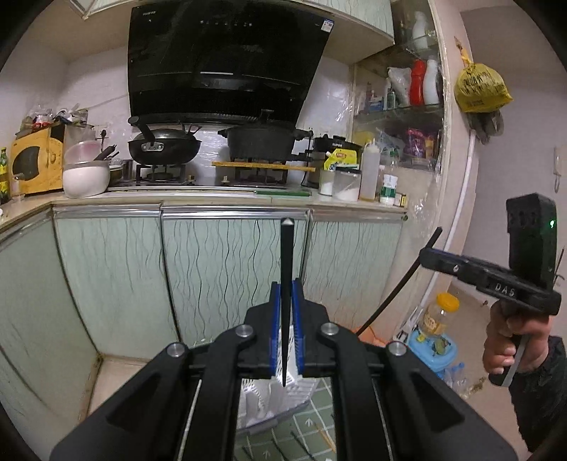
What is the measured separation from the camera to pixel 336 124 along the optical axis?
117.3cm

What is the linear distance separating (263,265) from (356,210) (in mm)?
365

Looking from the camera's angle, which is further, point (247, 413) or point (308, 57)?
point (308, 57)

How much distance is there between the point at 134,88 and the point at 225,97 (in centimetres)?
47.4

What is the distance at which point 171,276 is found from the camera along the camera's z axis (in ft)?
2.025

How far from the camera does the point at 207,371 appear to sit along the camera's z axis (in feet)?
0.184

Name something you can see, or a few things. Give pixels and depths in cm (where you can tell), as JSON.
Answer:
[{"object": "black pot", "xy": [262, 140], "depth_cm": 77.8}, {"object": "wok", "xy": [163, 147], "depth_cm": 64.2}, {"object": "white bowl", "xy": [85, 177]}, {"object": "black chopstick", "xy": [286, 248]}, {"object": "white slotted utensil holder", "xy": [269, 397], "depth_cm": 24.3}, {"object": "green tiled tablecloth", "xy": [312, 429]}]

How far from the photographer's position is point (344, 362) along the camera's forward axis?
0.200 ft

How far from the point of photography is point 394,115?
0.851 meters

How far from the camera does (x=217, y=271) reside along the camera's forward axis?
0.658m

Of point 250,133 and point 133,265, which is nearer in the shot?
point 133,265

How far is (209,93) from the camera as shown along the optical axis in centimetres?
83.0

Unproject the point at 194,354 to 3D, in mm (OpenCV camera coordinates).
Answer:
(-33, 44, 68)

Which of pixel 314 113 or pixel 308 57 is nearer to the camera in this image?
pixel 308 57

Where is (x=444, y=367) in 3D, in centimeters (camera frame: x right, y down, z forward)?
(69.3, 56.8, 61.5)

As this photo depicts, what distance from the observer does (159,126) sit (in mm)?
901

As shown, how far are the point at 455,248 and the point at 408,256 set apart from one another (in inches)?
9.35

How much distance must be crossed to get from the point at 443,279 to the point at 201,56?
1.427m
